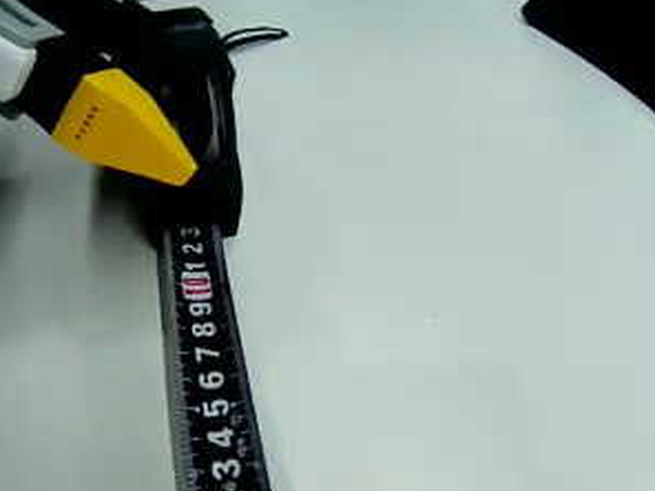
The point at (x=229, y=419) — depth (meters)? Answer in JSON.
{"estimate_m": 0.124}

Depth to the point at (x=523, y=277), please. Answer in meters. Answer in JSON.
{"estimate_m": 0.196}

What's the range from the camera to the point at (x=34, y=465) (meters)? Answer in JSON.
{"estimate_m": 0.117}

